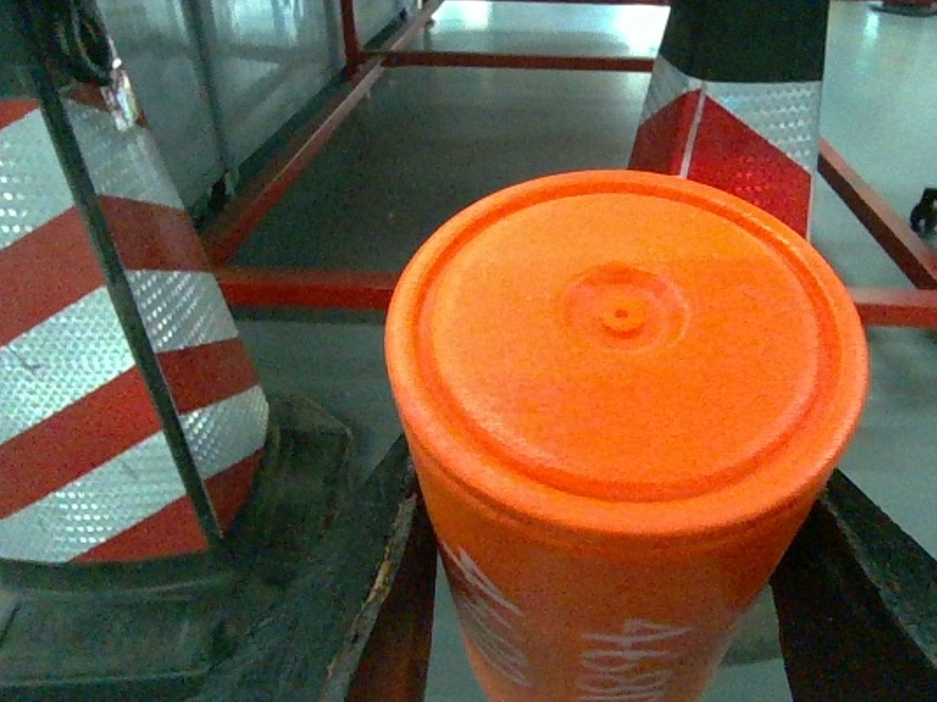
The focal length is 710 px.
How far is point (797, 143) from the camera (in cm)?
54.8
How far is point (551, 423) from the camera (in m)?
0.061
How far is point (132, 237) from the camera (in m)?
0.541
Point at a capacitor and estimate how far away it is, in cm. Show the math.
Pixel: (623, 369)
Endpoints: (406, 436), (851, 436)
Size in pixels = 851 - 406 = 445 px
Actual size ≈ 3.9 cm
Depth = focal length × actual size / size in pixels = 710 × 3.9 / 445 = 6.2 cm
